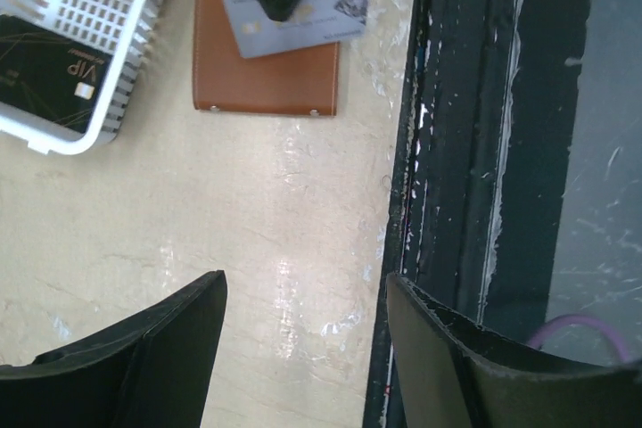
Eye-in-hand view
A mislabeled point sits on the silver VIP card near <325, 21> although it was supposed to mark the black card near <42, 71>. Is the mistake an offset to the left or right? Right
Making a two-panel strip of the silver VIP card near <325, 21> and the black card near <42, 71> arranged as they are in the photo, which panel goes on the left, the black card near <42, 71> or the silver VIP card near <325, 21>? The black card
